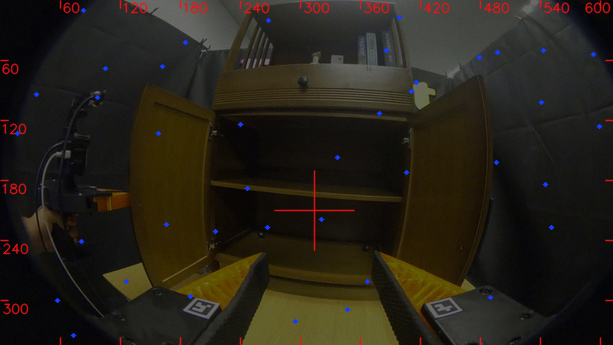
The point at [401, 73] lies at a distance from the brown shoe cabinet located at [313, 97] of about 9.7 inches.
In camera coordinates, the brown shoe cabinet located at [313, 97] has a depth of 18.2 inches.
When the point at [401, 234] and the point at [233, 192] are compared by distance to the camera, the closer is the point at [401, 234].
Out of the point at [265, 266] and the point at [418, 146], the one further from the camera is the point at [418, 146].
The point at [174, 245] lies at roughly 15.9 inches from the camera.
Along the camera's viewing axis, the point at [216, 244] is 22.7 inches out.
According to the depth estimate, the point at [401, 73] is 17.3 inches from the camera.
